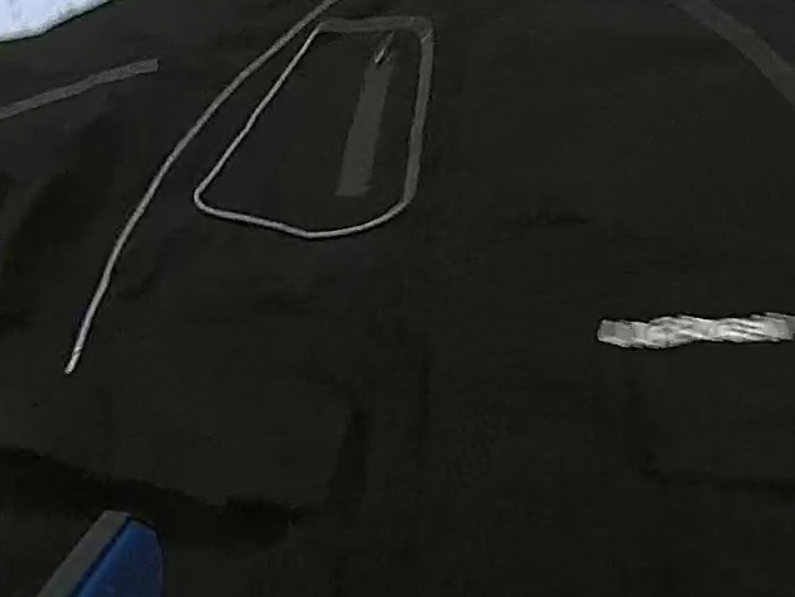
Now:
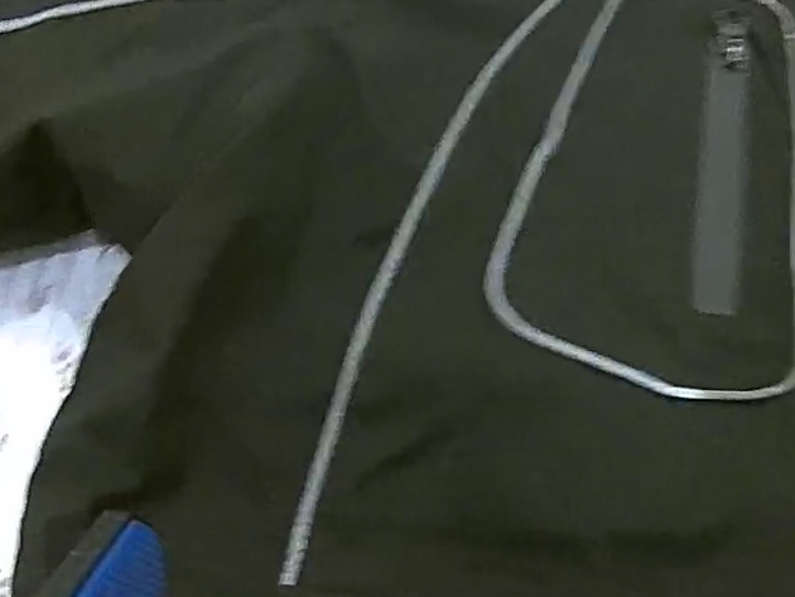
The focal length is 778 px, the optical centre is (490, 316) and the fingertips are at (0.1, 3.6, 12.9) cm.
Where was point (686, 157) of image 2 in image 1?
[338, 118]
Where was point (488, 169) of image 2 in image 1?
[208, 148]
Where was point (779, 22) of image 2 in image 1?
[417, 32]
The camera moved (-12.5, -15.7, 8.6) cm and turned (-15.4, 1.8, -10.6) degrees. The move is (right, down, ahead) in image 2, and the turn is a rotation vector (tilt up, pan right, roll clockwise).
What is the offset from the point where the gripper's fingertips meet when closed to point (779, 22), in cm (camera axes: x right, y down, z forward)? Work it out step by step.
In image 1: (417, 32)
Lens distortion: too large to triangulate
Depth ≈ 26.9 cm
Right of the camera ≈ 11.1 cm
Down from the camera ≈ -11.3 cm
From the fingertips = (right, down, depth) - fingertips = (11.1, -11.3, 26.9) - (0.1, 3.6, 12.9) = (11.0, -14.9, 14.0) cm
Between the fingers? no
